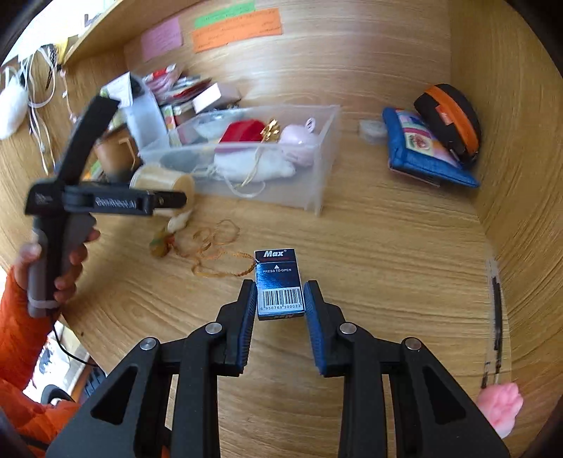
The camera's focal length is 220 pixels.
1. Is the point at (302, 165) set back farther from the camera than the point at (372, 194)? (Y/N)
N.
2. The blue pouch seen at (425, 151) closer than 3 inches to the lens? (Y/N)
N.
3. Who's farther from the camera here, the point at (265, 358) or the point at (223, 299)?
the point at (223, 299)
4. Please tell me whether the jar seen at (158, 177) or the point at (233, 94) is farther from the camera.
the point at (233, 94)
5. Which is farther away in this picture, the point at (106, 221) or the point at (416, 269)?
The point at (106, 221) is the more distant one.
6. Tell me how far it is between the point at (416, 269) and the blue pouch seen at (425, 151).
I get 5.8 inches.
